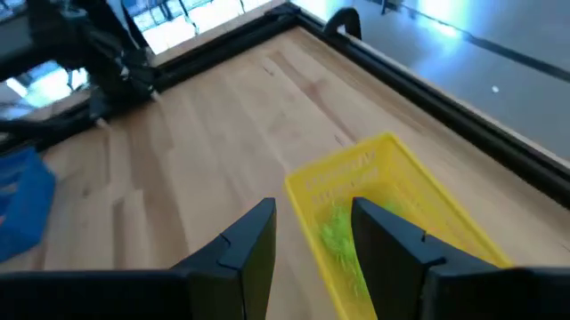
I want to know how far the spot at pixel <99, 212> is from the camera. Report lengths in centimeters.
38.2 cm

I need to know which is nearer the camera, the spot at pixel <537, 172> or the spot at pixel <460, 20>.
the spot at pixel <537, 172>

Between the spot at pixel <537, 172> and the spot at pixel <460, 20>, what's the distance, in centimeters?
227.7 cm

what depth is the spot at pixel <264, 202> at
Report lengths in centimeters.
10.0 cm

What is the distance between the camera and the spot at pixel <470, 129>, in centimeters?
30.6 cm

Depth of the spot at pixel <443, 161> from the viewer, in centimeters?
30.5 cm

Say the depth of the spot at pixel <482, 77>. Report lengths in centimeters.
164.2 cm

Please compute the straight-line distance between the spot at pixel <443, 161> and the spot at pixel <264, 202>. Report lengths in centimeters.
26.7 cm

